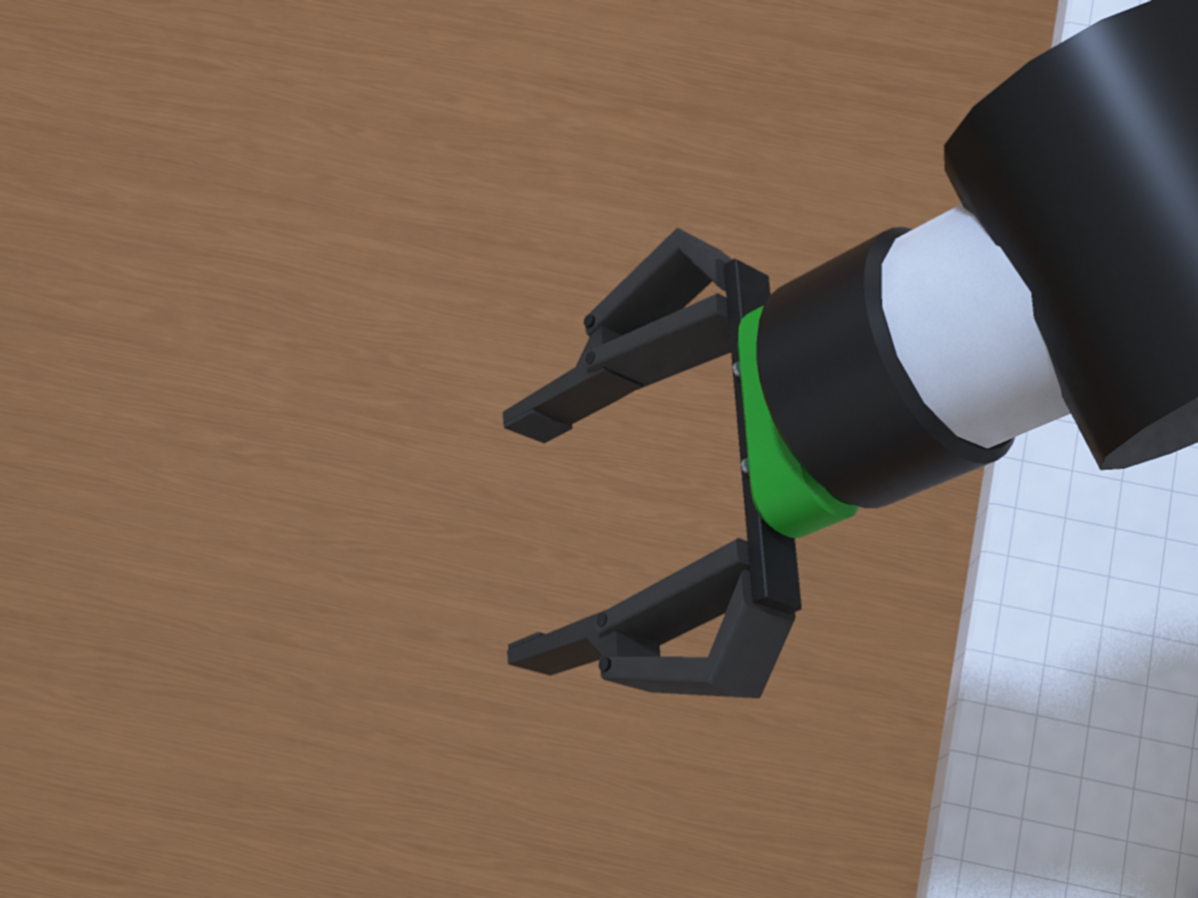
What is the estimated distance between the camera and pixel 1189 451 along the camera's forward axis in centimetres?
76.8

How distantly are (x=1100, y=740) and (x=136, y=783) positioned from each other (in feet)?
3.17

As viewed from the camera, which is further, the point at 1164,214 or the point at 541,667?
the point at 541,667

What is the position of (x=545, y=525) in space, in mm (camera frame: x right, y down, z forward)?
(-47, 67, 1532)

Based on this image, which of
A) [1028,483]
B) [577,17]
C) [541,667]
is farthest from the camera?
[577,17]

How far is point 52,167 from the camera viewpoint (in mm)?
1631

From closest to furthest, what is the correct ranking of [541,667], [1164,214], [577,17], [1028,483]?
[1164,214] → [541,667] → [1028,483] → [577,17]

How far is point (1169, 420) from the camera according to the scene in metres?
0.43

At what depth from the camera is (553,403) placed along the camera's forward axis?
0.62m

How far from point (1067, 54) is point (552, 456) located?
1.13 metres

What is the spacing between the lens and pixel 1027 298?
451mm

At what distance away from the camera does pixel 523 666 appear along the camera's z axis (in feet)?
1.95

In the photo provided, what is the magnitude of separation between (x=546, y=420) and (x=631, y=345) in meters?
0.06

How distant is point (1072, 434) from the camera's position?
77.1 centimetres

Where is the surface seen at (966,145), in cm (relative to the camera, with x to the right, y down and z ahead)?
(9.7, -8.0, 45.6)

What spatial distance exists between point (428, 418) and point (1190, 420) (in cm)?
115.8

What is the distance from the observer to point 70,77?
1657 millimetres

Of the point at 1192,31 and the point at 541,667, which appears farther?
the point at 541,667

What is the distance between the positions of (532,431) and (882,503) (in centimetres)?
16.3

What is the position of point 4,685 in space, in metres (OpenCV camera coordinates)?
(-0.512, 0.204, 1.495)

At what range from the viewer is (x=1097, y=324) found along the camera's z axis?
430 mm

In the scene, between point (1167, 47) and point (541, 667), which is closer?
point (1167, 47)

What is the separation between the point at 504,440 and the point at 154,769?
413 mm
